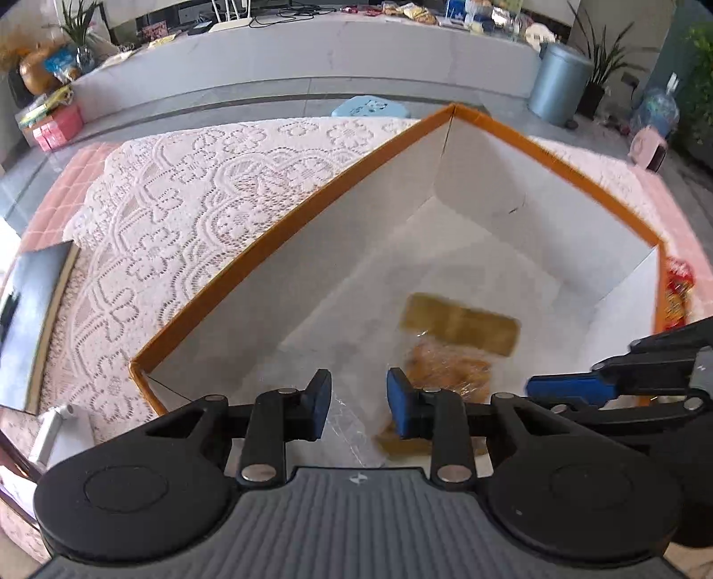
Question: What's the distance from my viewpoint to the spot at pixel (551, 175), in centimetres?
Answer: 21.6

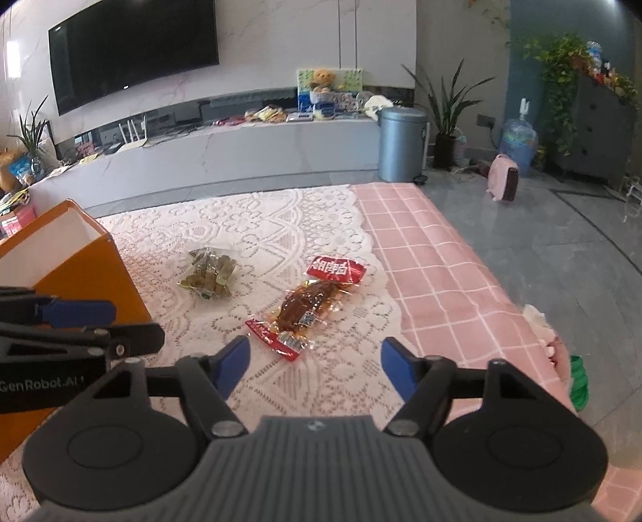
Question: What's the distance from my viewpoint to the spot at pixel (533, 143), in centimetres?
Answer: 153.1

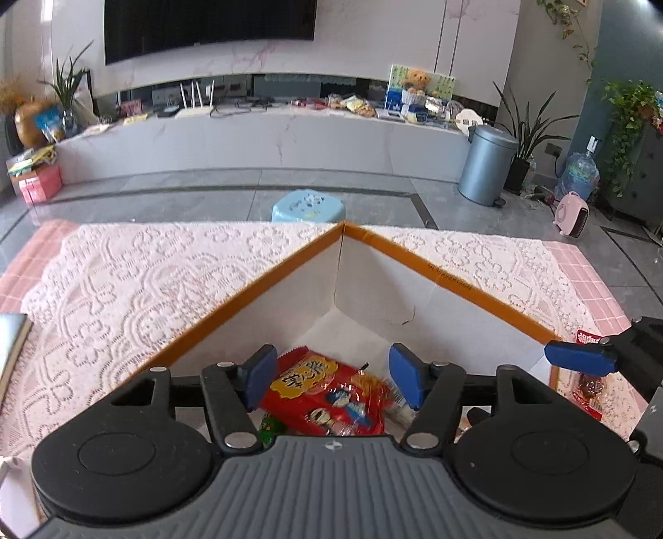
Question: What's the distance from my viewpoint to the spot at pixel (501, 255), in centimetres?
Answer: 45.1

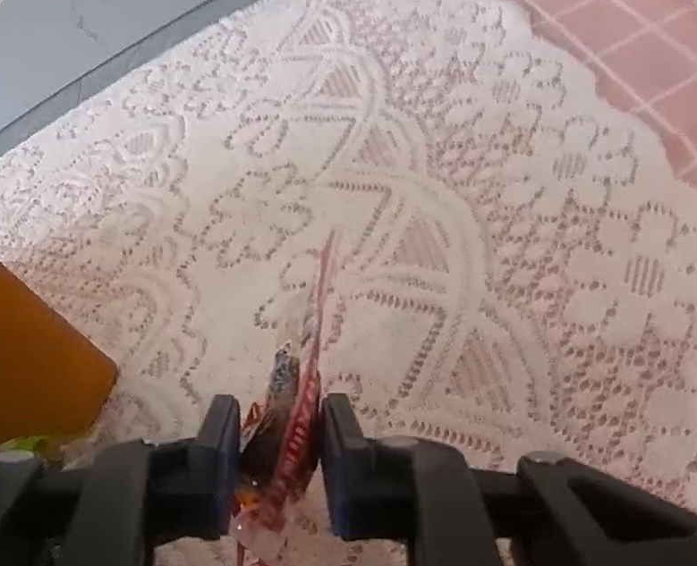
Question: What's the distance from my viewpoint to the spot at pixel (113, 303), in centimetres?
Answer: 32.7

